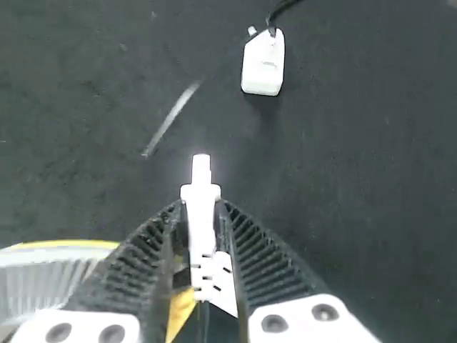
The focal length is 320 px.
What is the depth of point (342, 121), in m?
0.248
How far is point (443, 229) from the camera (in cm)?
23.1
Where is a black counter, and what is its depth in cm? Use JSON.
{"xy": [357, 179], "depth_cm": 23.7}
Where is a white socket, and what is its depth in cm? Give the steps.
Pixel: (263, 63)
Endpoints: (260, 94), (266, 29)
Span in the image = sqrt((266 - 260)^2 + (94 - 29)^2) = 65 px
Physical span ≈ 4.8 cm
Depth = focal length * physical span / span in the image = 320 * 4.8 / 65 = 23.6 cm
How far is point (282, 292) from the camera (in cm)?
8.3
